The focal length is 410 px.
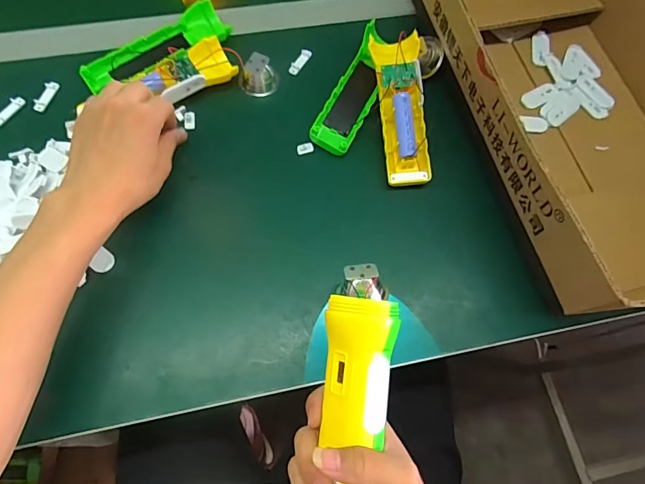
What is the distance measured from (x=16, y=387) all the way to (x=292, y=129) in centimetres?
32.5

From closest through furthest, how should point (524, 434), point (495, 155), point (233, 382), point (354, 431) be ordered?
point (354, 431) < point (233, 382) < point (495, 155) < point (524, 434)

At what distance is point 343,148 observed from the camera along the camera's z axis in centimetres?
42.0

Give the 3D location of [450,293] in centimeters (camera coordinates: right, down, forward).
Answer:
(12.0, 4.8, 38.6)

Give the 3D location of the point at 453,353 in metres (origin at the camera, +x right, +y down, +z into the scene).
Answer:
(0.115, 0.099, 0.364)

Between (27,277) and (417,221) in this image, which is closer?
(27,277)

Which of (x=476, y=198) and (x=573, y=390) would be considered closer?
(x=476, y=198)

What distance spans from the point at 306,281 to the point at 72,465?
2.211 feet

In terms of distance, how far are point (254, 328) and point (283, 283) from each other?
5.1 cm

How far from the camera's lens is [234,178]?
421mm

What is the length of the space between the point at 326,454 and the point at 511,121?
0.991 feet

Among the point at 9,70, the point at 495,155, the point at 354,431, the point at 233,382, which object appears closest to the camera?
the point at 354,431

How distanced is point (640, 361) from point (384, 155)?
1110mm

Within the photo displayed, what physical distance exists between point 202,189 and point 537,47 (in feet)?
1.378

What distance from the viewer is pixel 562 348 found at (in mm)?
986

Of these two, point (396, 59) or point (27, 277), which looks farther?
point (396, 59)

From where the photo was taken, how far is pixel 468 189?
0.414 meters

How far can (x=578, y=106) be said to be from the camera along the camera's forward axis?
456mm

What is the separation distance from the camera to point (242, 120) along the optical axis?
0.449m

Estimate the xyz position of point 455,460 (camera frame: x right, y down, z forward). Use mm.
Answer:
(154, 255, 481)

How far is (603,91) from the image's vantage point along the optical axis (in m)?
0.462

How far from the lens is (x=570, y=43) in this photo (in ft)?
1.593

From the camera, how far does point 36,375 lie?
286mm
